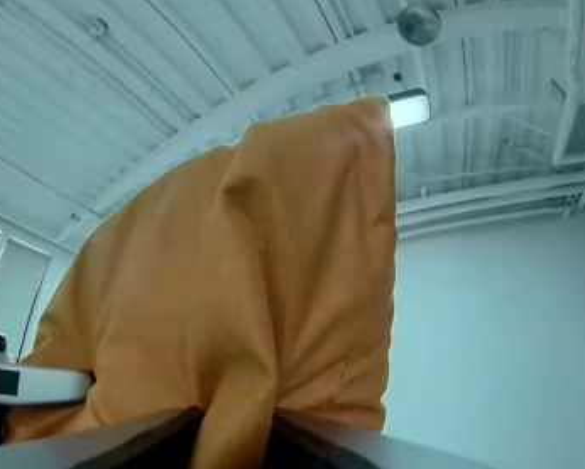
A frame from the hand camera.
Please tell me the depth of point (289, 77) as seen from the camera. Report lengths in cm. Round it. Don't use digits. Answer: One hundred forty-seven centimetres
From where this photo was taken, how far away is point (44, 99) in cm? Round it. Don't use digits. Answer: One hundred thirty-five centimetres
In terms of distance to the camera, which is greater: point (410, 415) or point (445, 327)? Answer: Point (445, 327)
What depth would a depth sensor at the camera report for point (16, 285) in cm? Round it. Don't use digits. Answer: Two hundred twenty-seven centimetres
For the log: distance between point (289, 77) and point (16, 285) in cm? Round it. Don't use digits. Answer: Four hundred twenty-five centimetres
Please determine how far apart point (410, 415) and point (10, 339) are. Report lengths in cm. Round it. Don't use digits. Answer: Four hundred eighty-two centimetres
